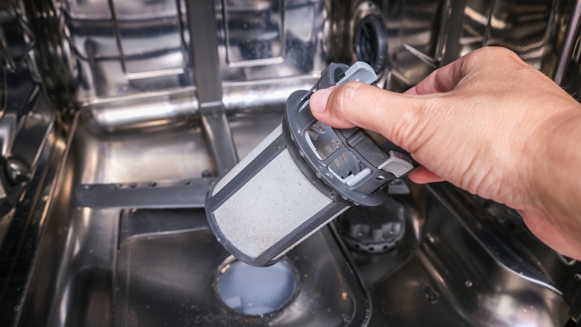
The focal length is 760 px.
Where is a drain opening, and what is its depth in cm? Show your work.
Pixel: (255, 287)
Edge pixels: (216, 287), (296, 286)
Size in the image = sqrt((296 - 216)^2 + (287 - 286)^2) = 80 px
Real size ≈ 6.2 cm
Depth = focal length * real size / size in the image = 760 * 6.2 / 80 = 58.9 cm
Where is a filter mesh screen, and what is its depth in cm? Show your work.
Pixel: (269, 207)
Edge pixels: (227, 238), (306, 178)
Size in the image = sqrt((306 - 227)^2 + (238 - 178)^2) = 99 px
Real size ≈ 5.9 cm
Depth = focal length * real size / size in the image = 760 * 5.9 / 99 = 45.3 cm
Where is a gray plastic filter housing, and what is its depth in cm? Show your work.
Pixel: (301, 178)
Edge pixels: (220, 243), (375, 78)
Size in the image = sqrt((375 - 220)^2 + (243 - 78)^2) = 226 px
Real size ≈ 13.2 cm
Depth = focal length * real size / size in the image = 760 * 13.2 / 226 = 44.4 cm
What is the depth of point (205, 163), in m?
0.697
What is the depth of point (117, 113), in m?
0.725
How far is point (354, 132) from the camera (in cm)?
42.1
